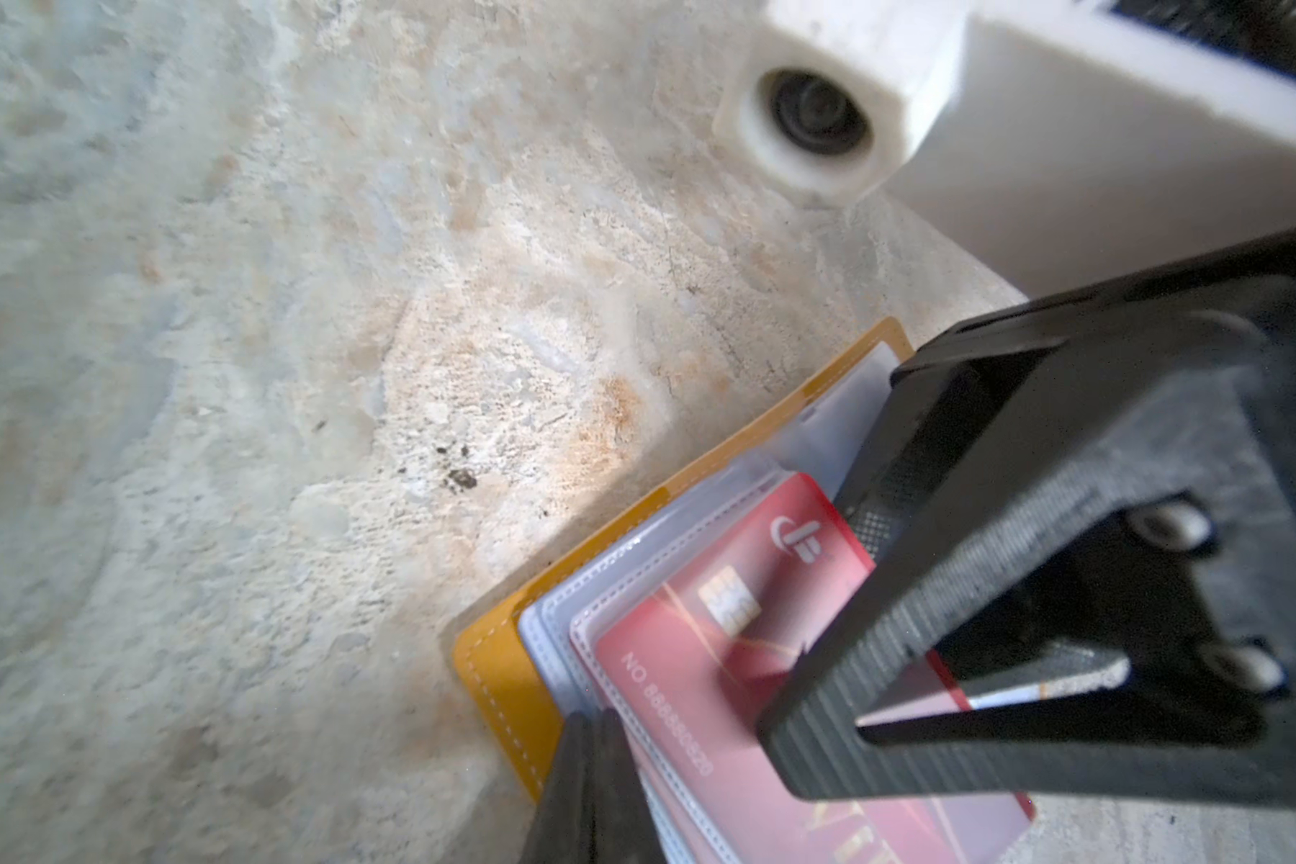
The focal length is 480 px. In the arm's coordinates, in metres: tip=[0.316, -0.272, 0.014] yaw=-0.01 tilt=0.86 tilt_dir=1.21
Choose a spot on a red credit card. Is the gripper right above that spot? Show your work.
Red credit card: pixel (709, 711)
Going straight down, the gripper lands at: (569, 730)
Offset right in the picture ≈ 0.018 m
Offset up in the picture ≈ 0.005 m
Picture right, in the arm's axes = (cos(yaw), sin(yaw)) = (cos(-0.01), sin(-0.01)) = (1.000, -0.010)
Picture up, in the arm's axes = (-sin(yaw), cos(yaw)) = (0.010, 1.000)
Move = offset right * picture right + offset up * picture up = 0.018 * (1.000, -0.010) + 0.005 * (0.010, 1.000) = (0.018, 0.005) m
Target = tip + move = (0.316, -0.272) + (0.018, 0.005) = (0.334, -0.267) m
Distance to move = sqrt(0.018^2 + 0.005^2) = 0.019 m
Lined up (within 0.02 m)? 0.019 < 0.02, so yes
